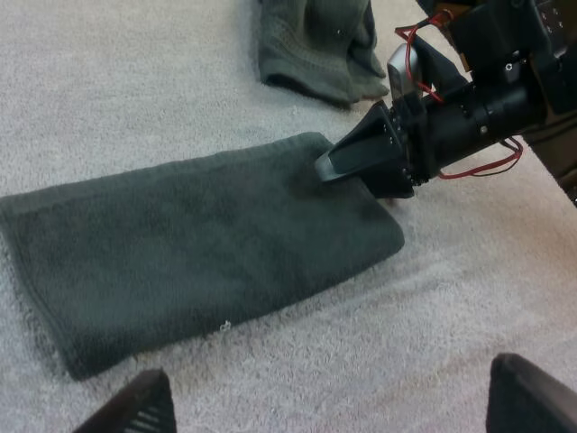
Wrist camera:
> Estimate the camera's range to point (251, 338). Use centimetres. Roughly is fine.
41 centimetres.
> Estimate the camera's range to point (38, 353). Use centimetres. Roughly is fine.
34 centimetres.
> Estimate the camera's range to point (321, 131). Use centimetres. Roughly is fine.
56 centimetres.
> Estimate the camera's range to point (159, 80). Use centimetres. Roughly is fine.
51 centimetres.
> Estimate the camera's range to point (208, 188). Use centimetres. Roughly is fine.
44 centimetres.
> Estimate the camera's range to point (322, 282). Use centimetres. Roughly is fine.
45 centimetres.
